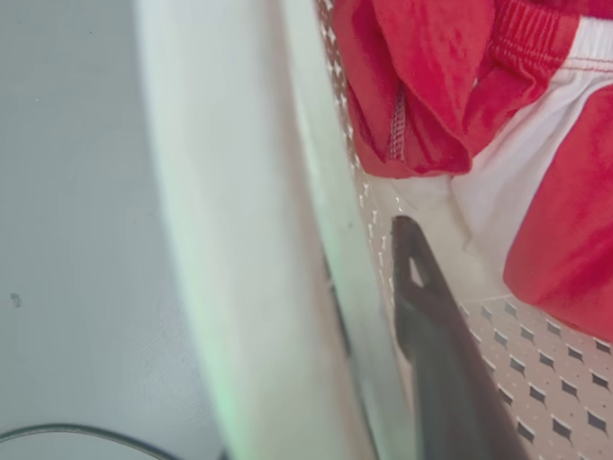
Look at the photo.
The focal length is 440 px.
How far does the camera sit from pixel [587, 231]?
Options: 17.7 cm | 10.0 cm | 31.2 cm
17.7 cm
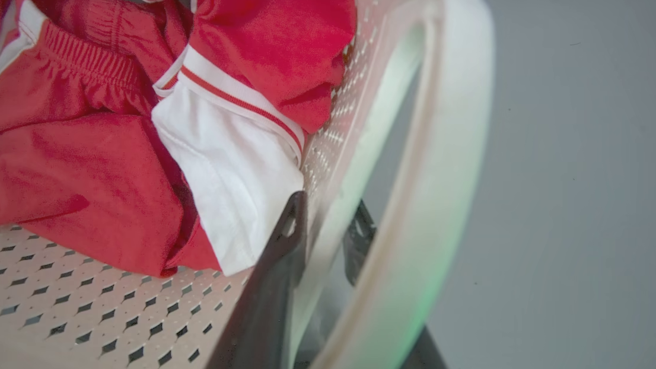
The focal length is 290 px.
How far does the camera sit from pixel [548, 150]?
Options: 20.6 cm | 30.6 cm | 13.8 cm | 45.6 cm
45.6 cm
